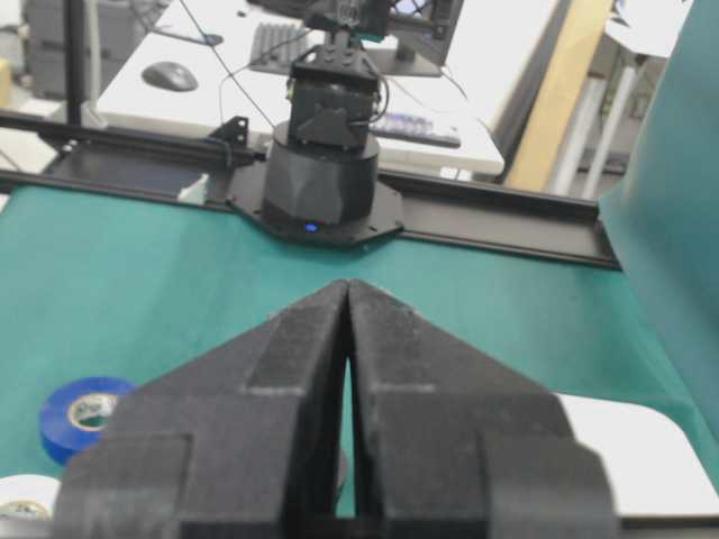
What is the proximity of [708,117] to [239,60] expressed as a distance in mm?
899

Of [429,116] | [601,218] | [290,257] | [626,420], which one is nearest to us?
[626,420]

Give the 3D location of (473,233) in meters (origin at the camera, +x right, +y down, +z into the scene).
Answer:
(0.140, -0.056, 0.867)

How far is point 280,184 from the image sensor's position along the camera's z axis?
2.501ft

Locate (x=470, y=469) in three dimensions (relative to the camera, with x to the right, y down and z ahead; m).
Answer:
(0.012, 0.020, 0.077)

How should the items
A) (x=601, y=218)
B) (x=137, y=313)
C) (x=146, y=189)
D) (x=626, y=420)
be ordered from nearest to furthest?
(x=626, y=420), (x=137, y=313), (x=146, y=189), (x=601, y=218)

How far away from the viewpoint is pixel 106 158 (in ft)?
2.854

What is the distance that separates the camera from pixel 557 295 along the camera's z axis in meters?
0.783

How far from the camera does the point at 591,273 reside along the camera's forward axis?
84.6 centimetres

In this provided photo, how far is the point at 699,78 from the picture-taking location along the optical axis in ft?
2.172

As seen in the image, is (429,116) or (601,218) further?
(429,116)

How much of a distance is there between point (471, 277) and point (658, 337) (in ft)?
0.641

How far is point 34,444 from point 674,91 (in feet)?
2.129

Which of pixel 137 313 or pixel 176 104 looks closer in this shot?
pixel 137 313

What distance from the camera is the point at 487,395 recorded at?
0.288 feet

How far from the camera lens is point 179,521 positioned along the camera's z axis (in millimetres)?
76

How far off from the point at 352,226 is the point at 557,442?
699 mm

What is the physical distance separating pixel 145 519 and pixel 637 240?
82.3cm

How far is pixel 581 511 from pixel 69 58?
3.069ft

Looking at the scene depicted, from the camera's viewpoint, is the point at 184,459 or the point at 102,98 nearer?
the point at 184,459

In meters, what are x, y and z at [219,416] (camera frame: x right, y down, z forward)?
(-0.016, 0.016, 0.083)

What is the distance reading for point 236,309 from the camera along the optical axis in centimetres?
65.3

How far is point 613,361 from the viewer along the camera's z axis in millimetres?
693
